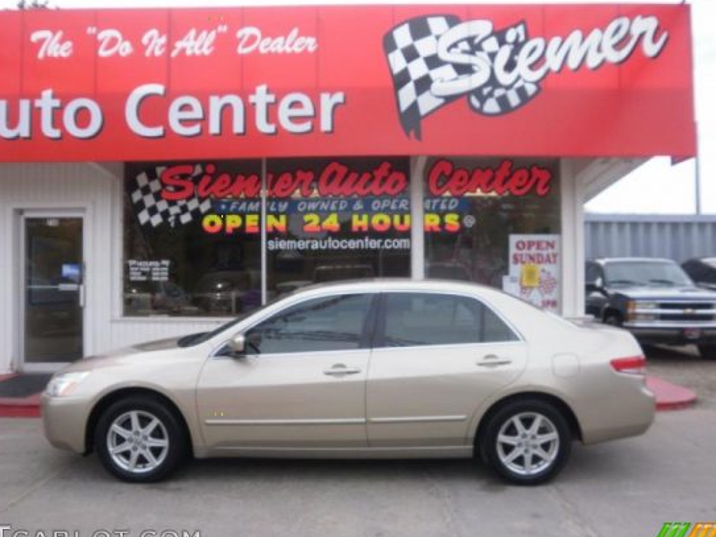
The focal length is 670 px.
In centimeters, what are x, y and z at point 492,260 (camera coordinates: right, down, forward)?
(186, -11, 931)

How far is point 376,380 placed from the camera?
498 cm

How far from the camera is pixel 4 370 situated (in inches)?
369

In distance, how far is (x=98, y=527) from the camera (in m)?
4.39

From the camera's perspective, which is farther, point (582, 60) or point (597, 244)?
point (597, 244)

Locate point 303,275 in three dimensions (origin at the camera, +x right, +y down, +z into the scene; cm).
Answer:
(-74, 9, 926)

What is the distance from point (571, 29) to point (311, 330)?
5425mm

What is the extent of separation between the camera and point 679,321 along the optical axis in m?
10.9

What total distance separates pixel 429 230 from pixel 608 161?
8.34ft

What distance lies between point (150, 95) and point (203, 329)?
3165 millimetres

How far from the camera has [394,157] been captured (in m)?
9.24

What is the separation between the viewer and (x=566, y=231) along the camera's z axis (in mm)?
9214

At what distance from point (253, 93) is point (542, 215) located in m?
4.24

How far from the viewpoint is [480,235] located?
927 cm

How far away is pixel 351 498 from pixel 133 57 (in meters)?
6.13

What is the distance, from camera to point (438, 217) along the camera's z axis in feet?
30.5

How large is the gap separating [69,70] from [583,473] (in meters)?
7.35

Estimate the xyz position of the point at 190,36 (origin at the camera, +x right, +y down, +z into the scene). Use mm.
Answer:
(-2073, -2874, 8368)

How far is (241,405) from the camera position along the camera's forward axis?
16.4 feet
